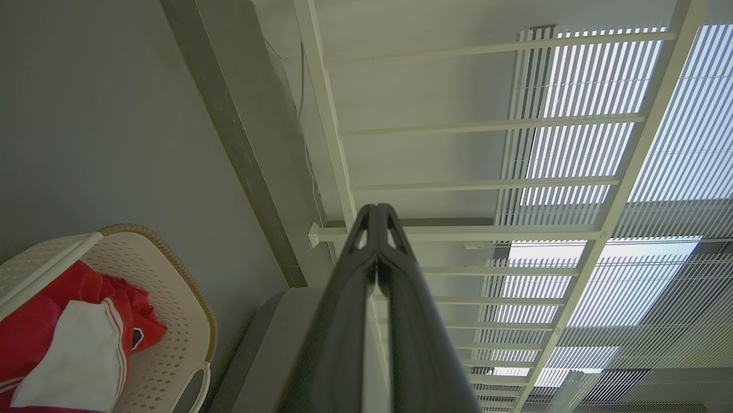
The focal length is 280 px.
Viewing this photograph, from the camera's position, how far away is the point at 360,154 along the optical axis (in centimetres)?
108.3

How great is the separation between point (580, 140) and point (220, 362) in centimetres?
112.5

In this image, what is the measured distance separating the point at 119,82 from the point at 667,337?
231.5 centimetres

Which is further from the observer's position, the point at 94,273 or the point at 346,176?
the point at 346,176

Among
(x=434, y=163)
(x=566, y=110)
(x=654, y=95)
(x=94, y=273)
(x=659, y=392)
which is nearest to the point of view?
(x=94, y=273)

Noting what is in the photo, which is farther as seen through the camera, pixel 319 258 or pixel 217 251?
pixel 319 258

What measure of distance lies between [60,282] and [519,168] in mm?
1026

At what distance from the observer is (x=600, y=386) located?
1.628 m

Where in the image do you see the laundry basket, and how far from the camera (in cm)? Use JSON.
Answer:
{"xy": [172, 320], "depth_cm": 45.4}

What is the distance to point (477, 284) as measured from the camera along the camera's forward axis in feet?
3.836

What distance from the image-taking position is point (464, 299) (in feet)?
3.754

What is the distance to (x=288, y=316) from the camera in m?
0.687

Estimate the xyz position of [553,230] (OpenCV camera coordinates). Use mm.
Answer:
(619, 106, 908)

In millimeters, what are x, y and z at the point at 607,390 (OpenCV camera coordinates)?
(1515, 1201, 1643)

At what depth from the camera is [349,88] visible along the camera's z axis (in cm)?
94.7

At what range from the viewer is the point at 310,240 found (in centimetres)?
102.5

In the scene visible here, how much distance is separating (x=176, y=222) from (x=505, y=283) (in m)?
1.115

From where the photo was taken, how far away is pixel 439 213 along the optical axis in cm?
114.6
